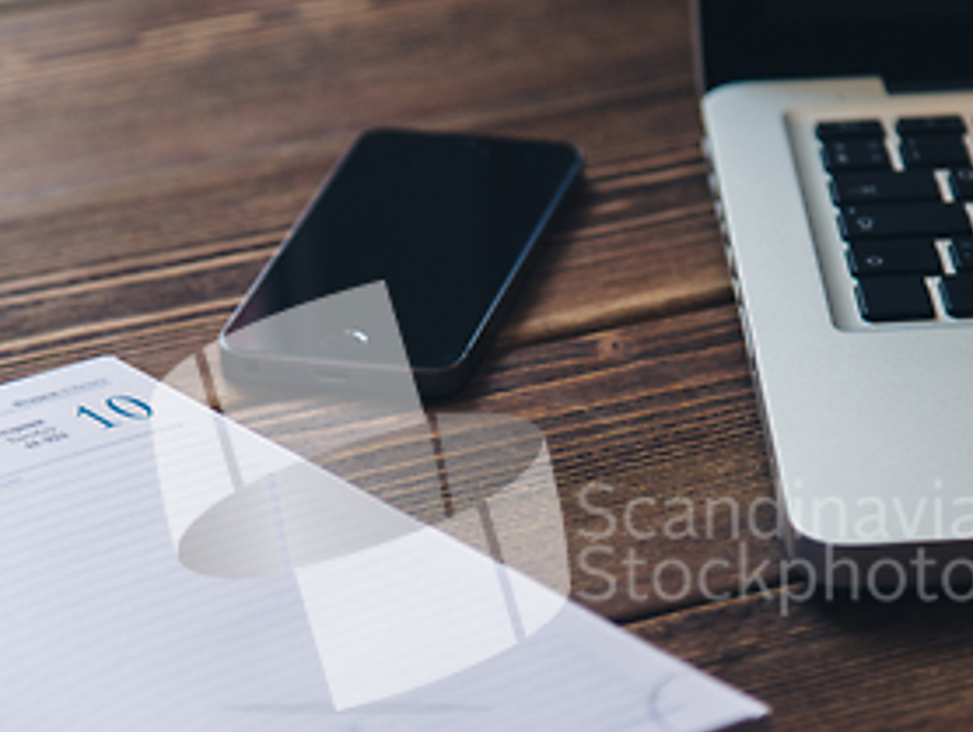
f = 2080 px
Q: would the black smartphone be more than 110 millimeters across
(Y/N)
A: N.
Q: Give the true size of the laptop key seen at (904,222) along its longest axis. No need to be exact.
A: 32 millimeters.
Q: Can you tell how far the laptop key seen at (904,222) is from the camera? No need to be exact.
A: 511 millimeters.
Q: How far into the scene is the black smartphone, counting from the camera? No need to be exact.
A: 534 millimeters.
Q: What is the Euclidean distance between the laptop key seen at (904,222) and the black smartphone seen at (407,246)? No need to be exact.
A: 126 millimeters.
